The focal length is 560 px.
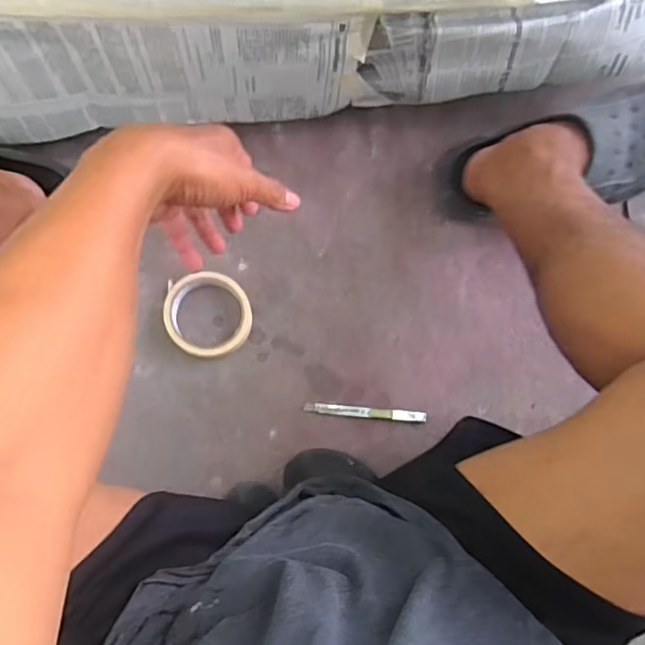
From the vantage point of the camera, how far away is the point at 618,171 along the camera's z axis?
630 mm

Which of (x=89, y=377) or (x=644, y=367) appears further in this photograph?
(x=644, y=367)

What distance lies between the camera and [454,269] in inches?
27.04

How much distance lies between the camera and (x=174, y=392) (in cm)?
63.8

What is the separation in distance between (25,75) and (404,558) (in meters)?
0.55

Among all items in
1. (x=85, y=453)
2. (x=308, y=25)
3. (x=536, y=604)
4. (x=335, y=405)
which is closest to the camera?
(x=85, y=453)

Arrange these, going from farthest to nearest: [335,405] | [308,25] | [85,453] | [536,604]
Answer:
[335,405], [308,25], [536,604], [85,453]

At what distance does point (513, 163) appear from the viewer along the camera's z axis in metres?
0.59

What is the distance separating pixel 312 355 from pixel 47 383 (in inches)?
16.22

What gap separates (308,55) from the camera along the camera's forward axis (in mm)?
597

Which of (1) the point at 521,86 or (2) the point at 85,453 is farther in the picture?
(1) the point at 521,86

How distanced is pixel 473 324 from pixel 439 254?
9.5 cm

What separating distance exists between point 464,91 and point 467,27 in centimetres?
8.3

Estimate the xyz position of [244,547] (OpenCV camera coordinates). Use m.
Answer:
(-0.060, 0.177, 0.419)

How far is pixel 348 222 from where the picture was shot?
0.70 metres

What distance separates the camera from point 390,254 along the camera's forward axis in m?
0.69

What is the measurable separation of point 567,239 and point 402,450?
0.932ft

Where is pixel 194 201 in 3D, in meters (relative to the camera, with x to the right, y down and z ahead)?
(-0.083, -0.075, 0.398)

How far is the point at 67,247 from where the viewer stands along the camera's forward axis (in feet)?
0.96

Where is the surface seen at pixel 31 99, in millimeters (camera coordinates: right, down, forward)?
(-279, -207, 615)

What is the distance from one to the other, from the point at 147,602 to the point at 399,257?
1.536 feet

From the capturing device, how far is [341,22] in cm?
55.9

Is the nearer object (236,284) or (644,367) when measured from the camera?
(644,367)
